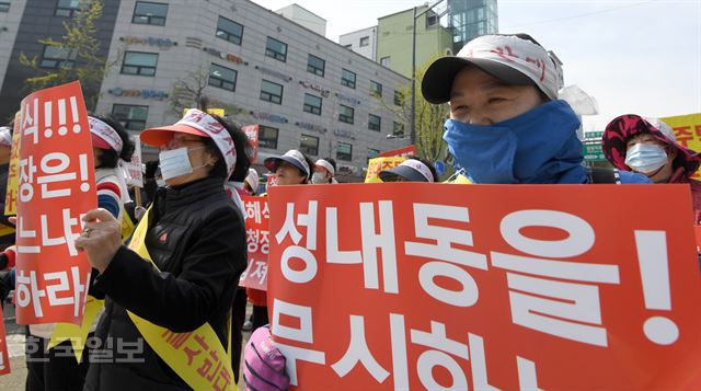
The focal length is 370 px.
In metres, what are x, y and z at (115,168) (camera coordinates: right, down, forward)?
(-1.64, -0.19, 2.59)

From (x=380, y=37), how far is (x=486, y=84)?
40691 mm

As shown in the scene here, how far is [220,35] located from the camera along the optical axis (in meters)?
21.2

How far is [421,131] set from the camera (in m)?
21.1

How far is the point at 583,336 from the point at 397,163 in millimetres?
5047

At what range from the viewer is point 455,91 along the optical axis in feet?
4.15

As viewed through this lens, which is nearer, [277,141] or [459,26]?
[277,141]

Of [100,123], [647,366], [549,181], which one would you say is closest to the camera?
[647,366]

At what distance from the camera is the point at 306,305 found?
105 cm

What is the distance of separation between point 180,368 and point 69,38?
24.5m

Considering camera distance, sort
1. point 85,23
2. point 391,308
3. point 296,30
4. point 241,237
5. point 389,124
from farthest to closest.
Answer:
1. point 389,124
2. point 296,30
3. point 85,23
4. point 241,237
5. point 391,308

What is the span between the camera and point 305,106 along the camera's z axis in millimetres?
25031

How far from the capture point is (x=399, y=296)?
92cm

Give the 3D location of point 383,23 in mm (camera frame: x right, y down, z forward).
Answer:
(3482, -17923, 38688)

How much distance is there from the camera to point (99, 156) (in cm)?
254

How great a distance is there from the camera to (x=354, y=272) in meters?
1.00

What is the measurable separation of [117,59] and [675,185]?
918 inches

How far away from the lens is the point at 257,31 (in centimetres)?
2280

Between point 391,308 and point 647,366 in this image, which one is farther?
point 391,308

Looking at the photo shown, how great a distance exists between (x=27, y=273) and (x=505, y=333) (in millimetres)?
2029

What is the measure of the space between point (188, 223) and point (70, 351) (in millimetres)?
1333

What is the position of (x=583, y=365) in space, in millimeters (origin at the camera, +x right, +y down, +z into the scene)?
(440, 321, 702)

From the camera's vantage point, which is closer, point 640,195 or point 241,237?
point 640,195
